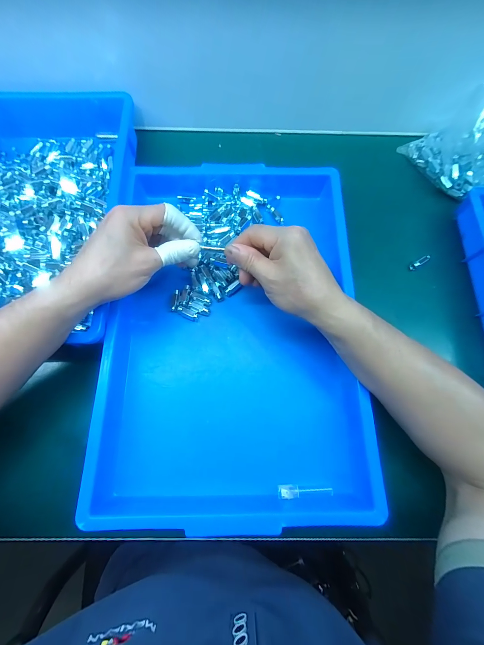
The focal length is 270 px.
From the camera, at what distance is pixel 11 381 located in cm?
25.4

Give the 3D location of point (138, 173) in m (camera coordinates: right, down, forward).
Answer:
(-0.142, -0.204, 0.366)

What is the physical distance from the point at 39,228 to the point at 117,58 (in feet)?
1.072

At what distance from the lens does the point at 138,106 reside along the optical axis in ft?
1.627

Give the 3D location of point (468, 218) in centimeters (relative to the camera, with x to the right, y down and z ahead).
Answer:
(31.8, -14.6, 37.7)

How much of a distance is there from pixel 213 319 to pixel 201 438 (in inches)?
5.71

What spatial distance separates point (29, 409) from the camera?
324mm

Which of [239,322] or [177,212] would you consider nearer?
[177,212]

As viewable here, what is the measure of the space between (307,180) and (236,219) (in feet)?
0.381

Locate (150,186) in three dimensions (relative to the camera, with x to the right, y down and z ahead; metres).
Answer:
(-0.129, -0.192, 0.379)

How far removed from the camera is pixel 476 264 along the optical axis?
36.0 centimetres

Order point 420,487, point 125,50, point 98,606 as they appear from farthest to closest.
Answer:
point 125,50 > point 420,487 > point 98,606

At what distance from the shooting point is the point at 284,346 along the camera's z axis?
0.337 meters

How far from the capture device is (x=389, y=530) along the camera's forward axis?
29.8 cm

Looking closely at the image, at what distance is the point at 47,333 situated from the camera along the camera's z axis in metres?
0.244

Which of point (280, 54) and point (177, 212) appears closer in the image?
point (177, 212)

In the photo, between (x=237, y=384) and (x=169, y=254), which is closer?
(x=169, y=254)

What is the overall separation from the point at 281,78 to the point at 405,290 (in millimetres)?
449

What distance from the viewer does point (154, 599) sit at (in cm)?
24.5

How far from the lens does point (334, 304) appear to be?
0.249 metres

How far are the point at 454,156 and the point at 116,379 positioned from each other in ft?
1.878

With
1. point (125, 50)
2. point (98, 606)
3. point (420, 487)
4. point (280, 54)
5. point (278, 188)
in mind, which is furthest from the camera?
point (280, 54)

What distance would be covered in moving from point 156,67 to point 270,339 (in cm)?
51.1
